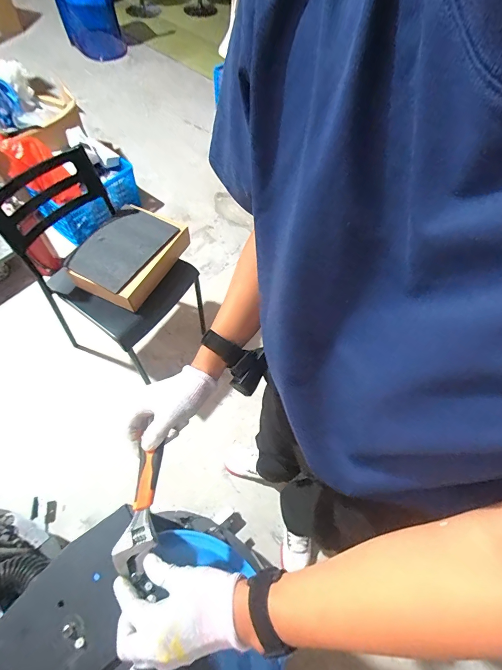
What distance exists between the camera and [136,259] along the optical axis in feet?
3.719

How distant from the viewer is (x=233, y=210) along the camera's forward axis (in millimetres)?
2006

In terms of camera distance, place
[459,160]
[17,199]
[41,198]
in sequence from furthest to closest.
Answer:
1. [17,199]
2. [41,198]
3. [459,160]

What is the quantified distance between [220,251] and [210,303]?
39.6cm

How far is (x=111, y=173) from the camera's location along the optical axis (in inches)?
69.54

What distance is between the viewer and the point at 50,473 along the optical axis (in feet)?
5.394

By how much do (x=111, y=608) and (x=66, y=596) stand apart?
5.3 centimetres

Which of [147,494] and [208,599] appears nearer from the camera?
[208,599]

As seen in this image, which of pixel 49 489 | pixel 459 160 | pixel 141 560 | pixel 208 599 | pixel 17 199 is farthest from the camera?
pixel 49 489

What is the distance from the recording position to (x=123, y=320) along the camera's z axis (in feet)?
3.636

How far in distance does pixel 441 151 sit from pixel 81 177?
1.200m

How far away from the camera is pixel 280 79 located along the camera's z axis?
9.11 inches

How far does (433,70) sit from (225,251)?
179.1 centimetres

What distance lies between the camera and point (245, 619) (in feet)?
1.059

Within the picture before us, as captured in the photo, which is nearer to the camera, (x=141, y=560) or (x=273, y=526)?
(x=141, y=560)

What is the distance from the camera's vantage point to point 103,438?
175.5 centimetres

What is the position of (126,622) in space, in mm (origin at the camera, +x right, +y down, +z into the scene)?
(-128, 294, 347)

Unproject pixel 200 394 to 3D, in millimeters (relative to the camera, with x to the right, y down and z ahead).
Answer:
(-65, 77, 441)

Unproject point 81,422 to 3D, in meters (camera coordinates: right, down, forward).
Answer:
(-0.888, 0.460, 1.783)

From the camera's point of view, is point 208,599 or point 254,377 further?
point 254,377

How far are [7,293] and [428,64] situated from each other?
1.909 m

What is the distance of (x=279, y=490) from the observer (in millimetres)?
1265

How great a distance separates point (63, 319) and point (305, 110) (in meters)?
1.417
